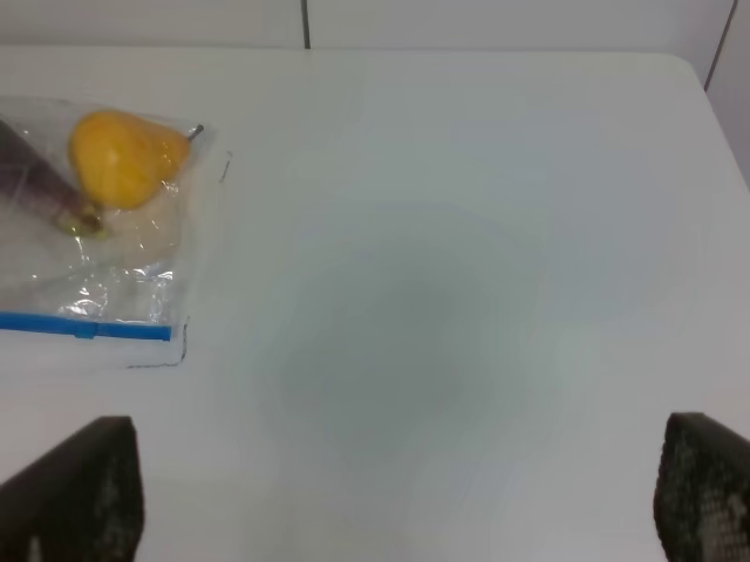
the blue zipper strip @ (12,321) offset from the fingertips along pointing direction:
32.0 cm
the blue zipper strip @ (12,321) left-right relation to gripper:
left
